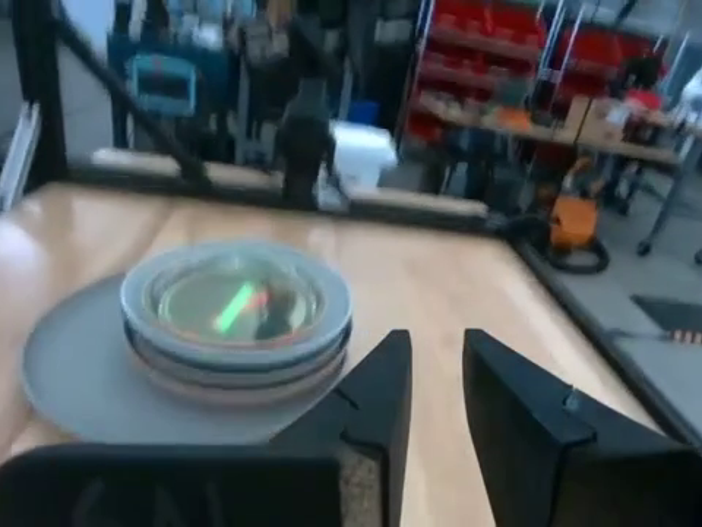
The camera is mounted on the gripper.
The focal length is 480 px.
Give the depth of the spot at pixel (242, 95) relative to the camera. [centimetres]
Maybe 260.8 centimetres.
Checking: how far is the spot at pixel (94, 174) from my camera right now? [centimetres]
Its depth is about 71.7 centimetres.
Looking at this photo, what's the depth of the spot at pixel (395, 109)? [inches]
Estimated at 143.3 inches.
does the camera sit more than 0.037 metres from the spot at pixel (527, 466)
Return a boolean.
true
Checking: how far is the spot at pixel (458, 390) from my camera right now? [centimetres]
Roughly 43.5 centimetres.
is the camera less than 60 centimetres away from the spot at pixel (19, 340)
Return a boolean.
true
